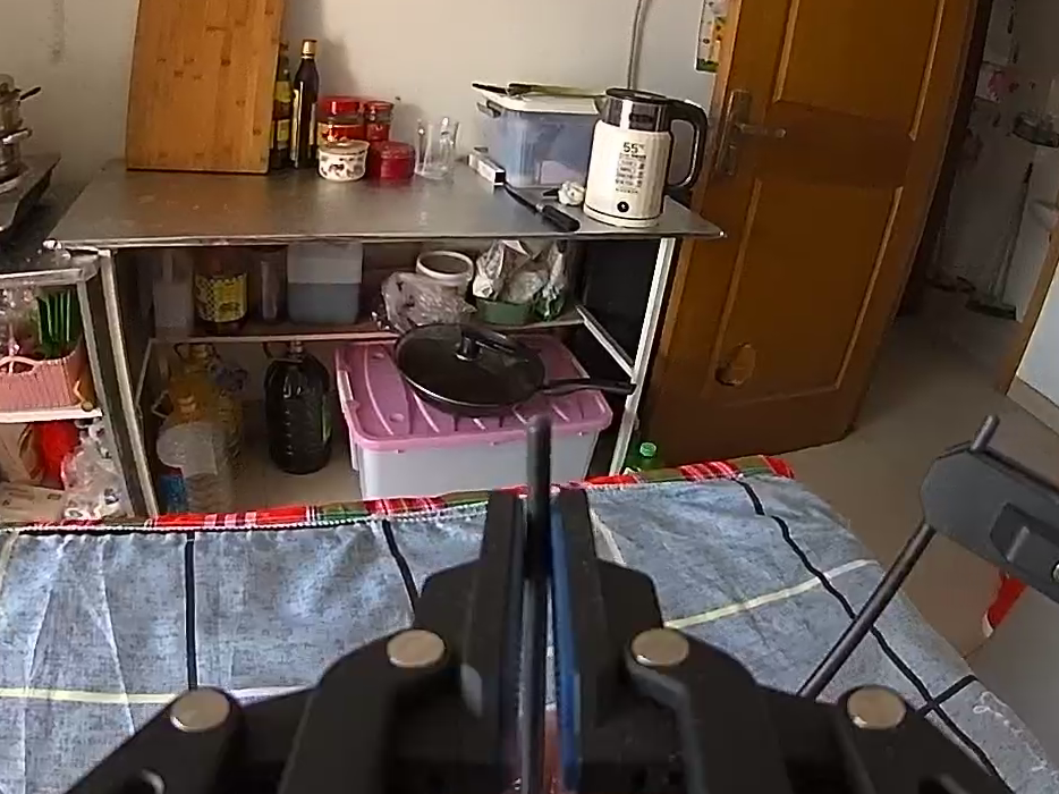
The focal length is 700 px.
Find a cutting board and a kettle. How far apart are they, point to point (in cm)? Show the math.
Cutting board: pixel (211, 14), depth ≈ 117.6 cm
Kettle: pixel (633, 136), depth ≈ 118.9 cm
Gap across the image ≈ 86.1 cm
Depth gap = 118.9 − 117.6 = 1.3 cm
Total distance = √(gap across the image² + depth gap²) = √(86.1² + 1.3²) = 86.1 cm
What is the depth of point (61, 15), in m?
1.080
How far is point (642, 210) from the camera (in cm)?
125.2
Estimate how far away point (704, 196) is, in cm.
140.9
